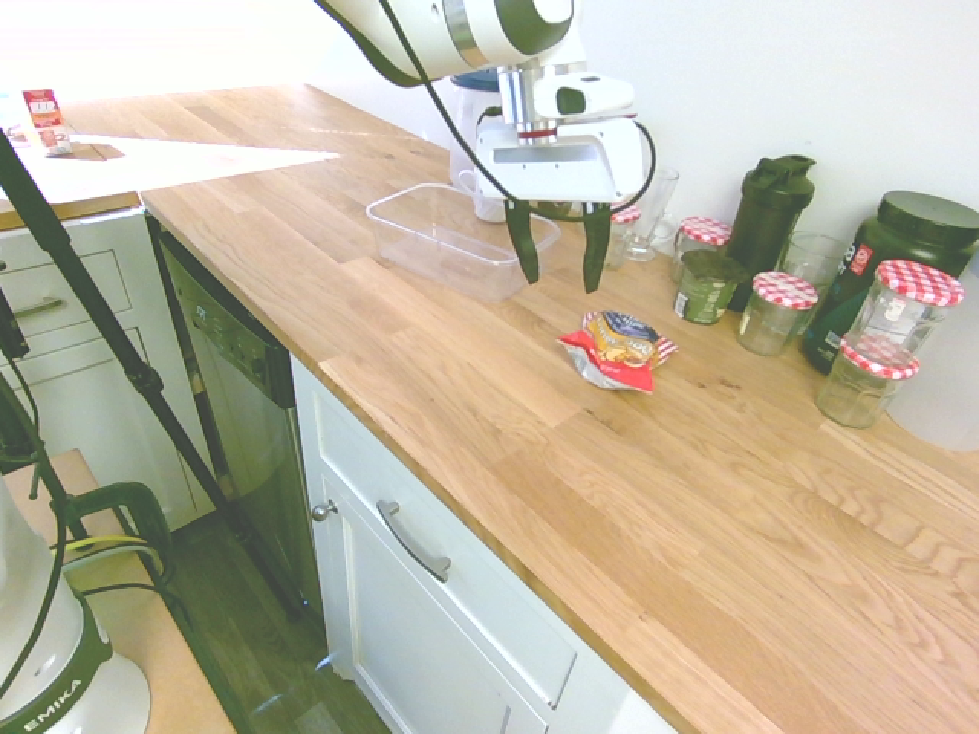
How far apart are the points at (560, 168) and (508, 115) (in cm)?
7.2
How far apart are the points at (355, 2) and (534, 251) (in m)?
0.31
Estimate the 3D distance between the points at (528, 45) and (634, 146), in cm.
13.5
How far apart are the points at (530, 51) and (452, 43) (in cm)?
6.3
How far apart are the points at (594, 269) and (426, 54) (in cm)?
25.7
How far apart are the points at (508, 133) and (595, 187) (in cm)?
12.1
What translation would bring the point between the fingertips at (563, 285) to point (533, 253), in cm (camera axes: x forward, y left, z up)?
1.4, 3.3, 3.8
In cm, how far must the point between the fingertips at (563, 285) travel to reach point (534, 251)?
5.3
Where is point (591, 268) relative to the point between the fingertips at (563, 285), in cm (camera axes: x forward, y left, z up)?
-5.2, -2.2, 1.0
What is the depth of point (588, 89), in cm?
53.1
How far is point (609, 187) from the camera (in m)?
0.56
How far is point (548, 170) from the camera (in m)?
0.61
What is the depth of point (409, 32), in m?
0.50
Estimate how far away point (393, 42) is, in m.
0.51
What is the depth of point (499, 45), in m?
0.48
